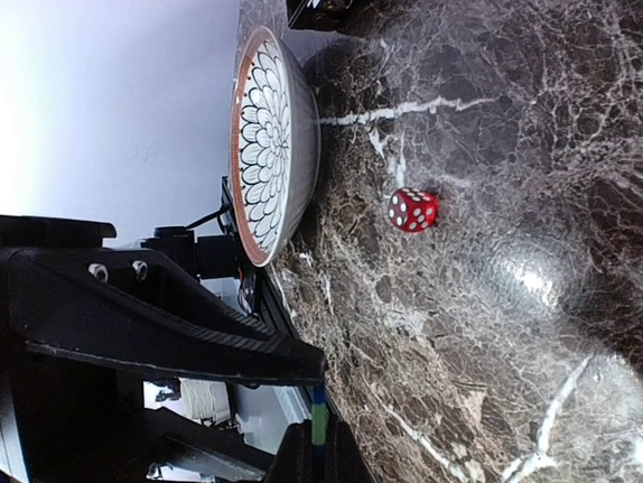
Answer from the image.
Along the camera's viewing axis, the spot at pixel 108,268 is 4.0 inches out.
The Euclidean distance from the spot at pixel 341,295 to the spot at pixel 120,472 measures 7.7 inches.
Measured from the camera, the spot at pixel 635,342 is 3.3 inches away.
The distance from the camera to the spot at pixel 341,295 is 10.5 inches.
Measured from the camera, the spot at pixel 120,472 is 3.4 inches away.
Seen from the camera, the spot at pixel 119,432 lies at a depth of 4.3 inches.
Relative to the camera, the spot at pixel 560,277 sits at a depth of 4.3 inches.
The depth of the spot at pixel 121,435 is 4.2 inches.
